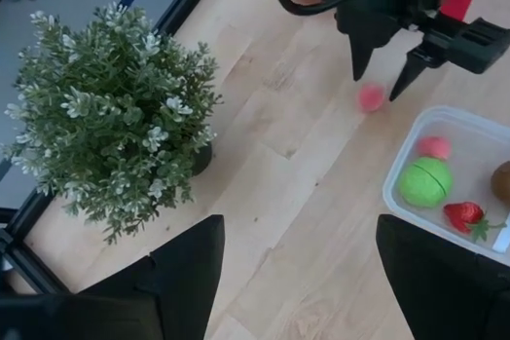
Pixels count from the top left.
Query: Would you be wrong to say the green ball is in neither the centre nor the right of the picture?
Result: Yes.
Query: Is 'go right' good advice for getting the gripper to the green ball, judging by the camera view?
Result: Yes.
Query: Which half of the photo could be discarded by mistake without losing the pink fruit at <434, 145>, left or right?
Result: Left.
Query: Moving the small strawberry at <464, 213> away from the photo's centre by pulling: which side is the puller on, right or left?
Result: Right.
